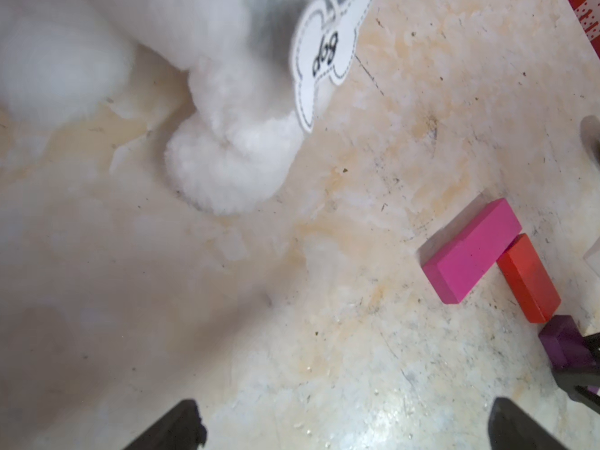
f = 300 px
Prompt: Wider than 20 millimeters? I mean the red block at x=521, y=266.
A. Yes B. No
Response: A

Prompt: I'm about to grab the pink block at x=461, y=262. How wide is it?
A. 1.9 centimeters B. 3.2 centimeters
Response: B

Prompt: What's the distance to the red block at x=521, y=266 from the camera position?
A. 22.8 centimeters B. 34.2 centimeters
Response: A

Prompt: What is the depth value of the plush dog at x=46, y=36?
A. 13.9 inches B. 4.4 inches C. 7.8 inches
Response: B

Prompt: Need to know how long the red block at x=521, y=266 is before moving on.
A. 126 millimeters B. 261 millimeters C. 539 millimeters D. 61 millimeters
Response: D

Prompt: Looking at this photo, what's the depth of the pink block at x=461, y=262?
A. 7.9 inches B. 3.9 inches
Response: A

